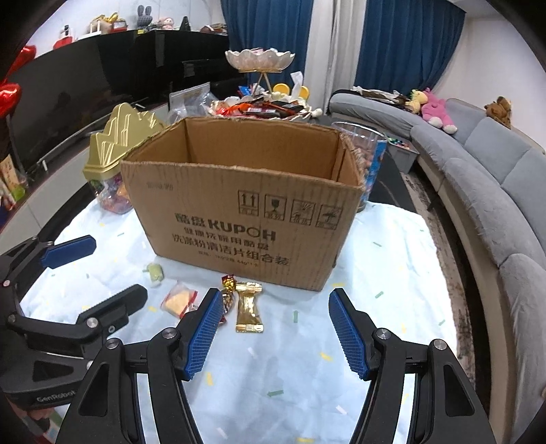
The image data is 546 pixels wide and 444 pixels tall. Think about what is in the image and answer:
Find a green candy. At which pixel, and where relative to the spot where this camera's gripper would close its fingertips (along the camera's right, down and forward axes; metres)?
(154, 271), offset (-0.159, 0.011, 0.110)

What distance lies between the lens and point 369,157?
0.285 metres

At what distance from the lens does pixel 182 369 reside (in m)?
0.059

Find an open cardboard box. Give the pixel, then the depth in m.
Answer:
[245, 205], 0.166 m

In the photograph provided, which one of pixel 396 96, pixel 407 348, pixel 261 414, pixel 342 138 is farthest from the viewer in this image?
pixel 396 96

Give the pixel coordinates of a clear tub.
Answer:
(372,164)

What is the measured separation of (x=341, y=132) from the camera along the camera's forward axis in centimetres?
23.6

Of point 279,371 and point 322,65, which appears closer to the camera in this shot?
point 279,371

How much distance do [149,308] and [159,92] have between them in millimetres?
1857

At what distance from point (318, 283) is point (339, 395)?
0.129m

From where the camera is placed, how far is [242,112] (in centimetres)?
44.3

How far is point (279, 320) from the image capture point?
21.8 centimetres

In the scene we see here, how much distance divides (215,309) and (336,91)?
2.464 m

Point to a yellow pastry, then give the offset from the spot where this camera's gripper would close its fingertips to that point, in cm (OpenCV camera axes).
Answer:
[179,300], offset (-11.2, 3.9, 8.6)

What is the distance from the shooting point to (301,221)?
0.548 ft

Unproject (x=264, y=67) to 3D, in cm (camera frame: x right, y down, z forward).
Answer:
(-3.0, -43.9, 42.5)

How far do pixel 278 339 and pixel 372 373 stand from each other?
0.514ft

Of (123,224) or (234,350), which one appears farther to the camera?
(123,224)

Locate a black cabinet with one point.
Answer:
[102, 75]

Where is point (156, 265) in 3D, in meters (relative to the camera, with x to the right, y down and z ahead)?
(-0.158, 0.041, 0.245)

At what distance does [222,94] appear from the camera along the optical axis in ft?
5.505

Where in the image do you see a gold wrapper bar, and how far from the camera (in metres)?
(248, 307), 0.217 metres

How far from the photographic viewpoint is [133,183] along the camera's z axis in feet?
0.561
